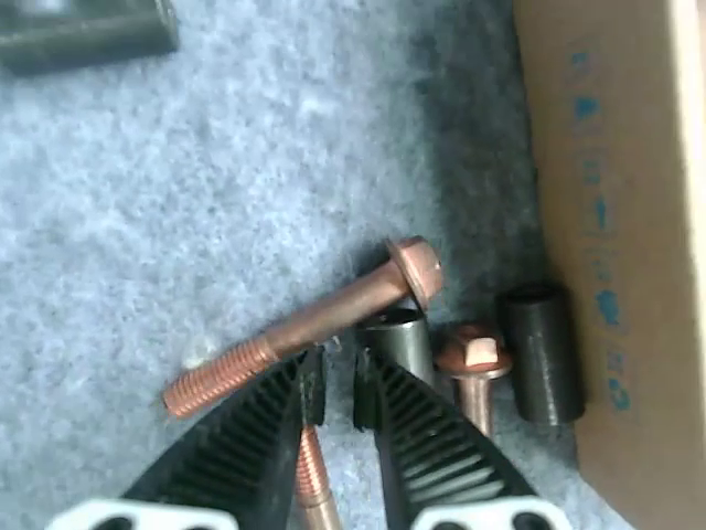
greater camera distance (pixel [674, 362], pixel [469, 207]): pixel [469, 207]
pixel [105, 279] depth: 119 mm
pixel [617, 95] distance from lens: 95 mm
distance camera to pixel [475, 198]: 133 mm
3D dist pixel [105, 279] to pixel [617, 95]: 118 mm
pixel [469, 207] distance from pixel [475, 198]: 3 mm
